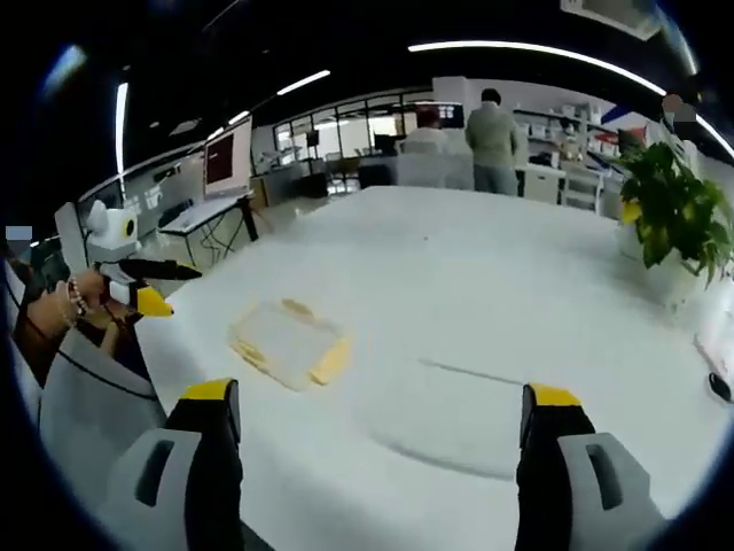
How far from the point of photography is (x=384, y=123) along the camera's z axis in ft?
13.74

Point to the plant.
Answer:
[671,201]

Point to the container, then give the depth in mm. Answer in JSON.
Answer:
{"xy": [287, 343], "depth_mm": 309}

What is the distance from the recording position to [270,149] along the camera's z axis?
15.938 ft

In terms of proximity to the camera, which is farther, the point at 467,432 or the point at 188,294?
the point at 188,294

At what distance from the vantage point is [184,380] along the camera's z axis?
0.25 m

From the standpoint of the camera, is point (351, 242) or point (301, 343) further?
point (351, 242)

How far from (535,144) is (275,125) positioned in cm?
580.8

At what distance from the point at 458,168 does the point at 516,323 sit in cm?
129.4

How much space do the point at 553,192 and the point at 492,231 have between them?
8.778ft

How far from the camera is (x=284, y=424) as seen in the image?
0.21 metres

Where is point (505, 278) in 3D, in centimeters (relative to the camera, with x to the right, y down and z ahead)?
(23.0, -0.4, 39.2)

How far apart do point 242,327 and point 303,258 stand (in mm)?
233

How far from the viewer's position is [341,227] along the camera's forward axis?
688 millimetres

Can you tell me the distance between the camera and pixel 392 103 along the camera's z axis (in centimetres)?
398.9

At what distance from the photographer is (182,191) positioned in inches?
141.14

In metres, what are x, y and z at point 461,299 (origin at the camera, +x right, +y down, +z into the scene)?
(0.131, 0.028, 0.358)

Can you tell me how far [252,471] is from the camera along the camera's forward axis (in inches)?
6.18

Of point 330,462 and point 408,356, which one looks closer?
point 330,462

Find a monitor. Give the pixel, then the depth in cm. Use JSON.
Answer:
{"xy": [224, 161], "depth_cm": 65.4}
